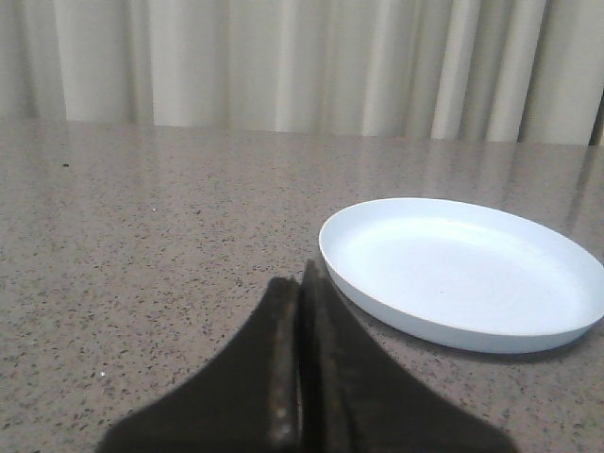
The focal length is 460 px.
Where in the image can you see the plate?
(566, 326)

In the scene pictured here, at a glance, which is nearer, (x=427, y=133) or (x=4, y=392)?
(x=4, y=392)

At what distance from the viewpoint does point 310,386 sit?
0.09 meters

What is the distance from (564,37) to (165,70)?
0.58 m

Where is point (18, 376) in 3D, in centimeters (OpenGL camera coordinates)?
(-13.1, -7.8, -21.5)

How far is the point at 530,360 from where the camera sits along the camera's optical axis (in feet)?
0.80

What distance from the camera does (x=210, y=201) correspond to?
0.42m

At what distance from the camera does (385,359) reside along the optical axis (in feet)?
0.27

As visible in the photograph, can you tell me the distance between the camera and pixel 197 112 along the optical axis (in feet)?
2.27

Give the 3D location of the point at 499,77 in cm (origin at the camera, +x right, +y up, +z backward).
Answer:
(29.5, 19.2, -70.0)

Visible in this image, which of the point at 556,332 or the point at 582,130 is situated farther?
the point at 582,130

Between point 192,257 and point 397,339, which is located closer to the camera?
point 397,339

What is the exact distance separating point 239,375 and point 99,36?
27.33 inches

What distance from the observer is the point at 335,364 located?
3.03 inches

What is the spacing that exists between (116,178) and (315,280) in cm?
40.2

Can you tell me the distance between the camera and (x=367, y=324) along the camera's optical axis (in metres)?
0.27

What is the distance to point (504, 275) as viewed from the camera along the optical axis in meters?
0.33

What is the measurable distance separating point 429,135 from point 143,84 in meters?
0.44
